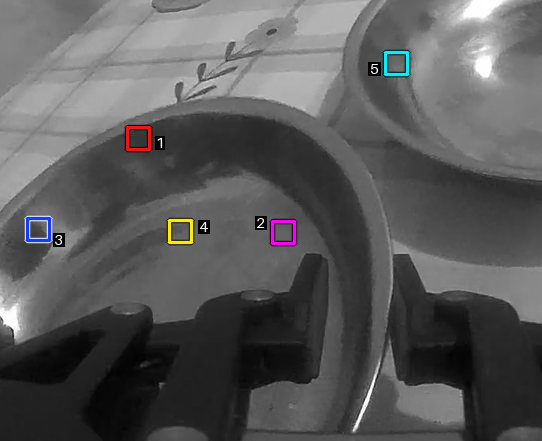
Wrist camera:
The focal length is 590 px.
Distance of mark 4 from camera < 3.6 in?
nope

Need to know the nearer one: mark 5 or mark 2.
mark 2

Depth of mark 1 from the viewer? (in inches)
8.3 in

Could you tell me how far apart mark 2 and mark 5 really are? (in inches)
4.4 in

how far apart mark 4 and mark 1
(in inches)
1.5 in

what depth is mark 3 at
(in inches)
8.5 in

